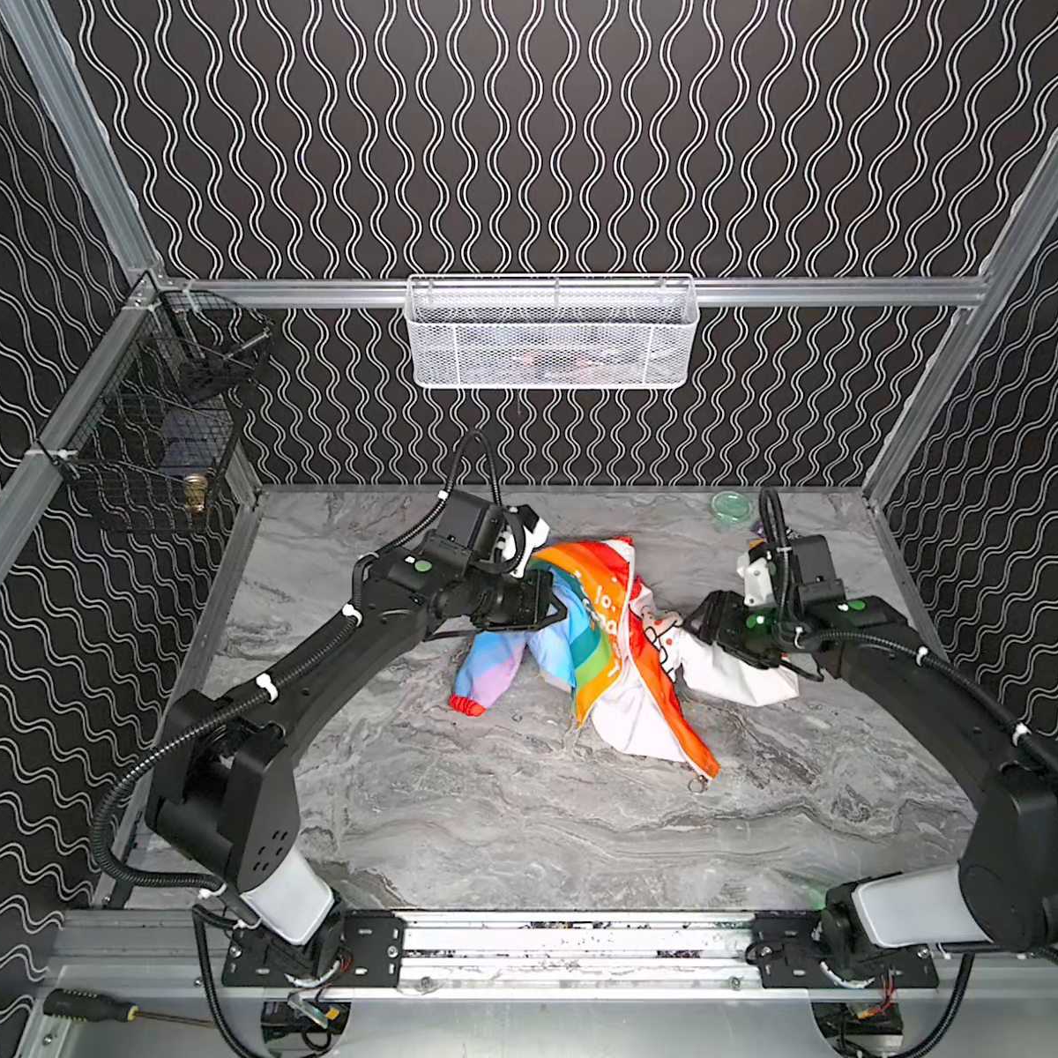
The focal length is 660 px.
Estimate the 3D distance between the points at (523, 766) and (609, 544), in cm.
35.9
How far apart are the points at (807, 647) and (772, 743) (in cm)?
33.7
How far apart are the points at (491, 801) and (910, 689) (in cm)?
53.2
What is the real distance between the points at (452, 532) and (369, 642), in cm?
16.1
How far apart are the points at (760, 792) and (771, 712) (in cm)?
12.1
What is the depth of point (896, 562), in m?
1.187
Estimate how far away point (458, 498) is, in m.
0.661
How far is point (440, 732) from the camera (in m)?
0.928
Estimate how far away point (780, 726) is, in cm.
93.3
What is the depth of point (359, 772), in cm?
89.2
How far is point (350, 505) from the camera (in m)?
1.203
